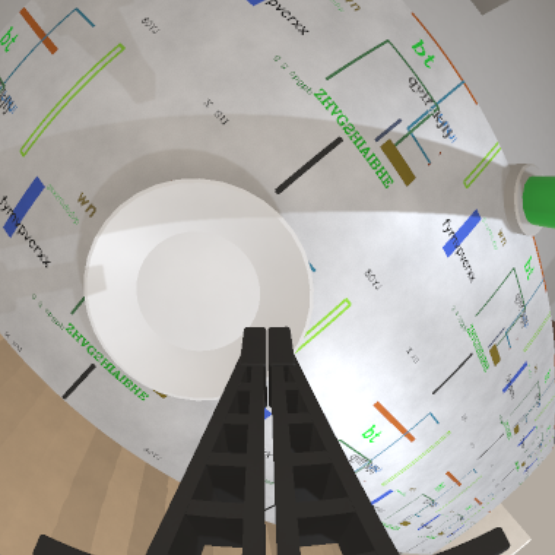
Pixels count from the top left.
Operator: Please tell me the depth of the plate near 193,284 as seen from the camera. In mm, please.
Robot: about 231 millimeters
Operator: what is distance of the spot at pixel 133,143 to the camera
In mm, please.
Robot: about 197 millimeters
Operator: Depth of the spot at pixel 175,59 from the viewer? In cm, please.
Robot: about 18.3 centimeters
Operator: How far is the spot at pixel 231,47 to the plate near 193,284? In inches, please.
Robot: about 7.9 inches
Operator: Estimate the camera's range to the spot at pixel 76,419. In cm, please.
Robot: about 50.4 centimeters
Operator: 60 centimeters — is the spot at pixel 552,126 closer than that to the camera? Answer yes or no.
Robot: no
